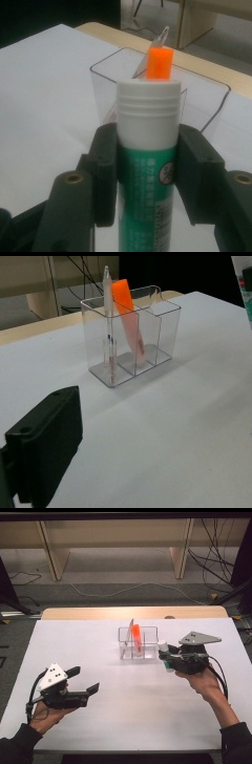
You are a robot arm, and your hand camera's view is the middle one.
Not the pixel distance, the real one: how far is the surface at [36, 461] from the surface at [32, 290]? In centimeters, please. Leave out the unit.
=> 179.7
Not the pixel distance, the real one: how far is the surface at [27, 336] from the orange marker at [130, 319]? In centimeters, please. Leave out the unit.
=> 27.7
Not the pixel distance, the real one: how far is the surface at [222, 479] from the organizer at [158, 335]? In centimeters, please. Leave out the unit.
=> 19.6
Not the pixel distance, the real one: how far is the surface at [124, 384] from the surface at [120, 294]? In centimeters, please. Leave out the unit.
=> 11.9
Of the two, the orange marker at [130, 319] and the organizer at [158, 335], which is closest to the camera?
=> orange marker
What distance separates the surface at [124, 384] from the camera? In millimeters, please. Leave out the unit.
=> 320
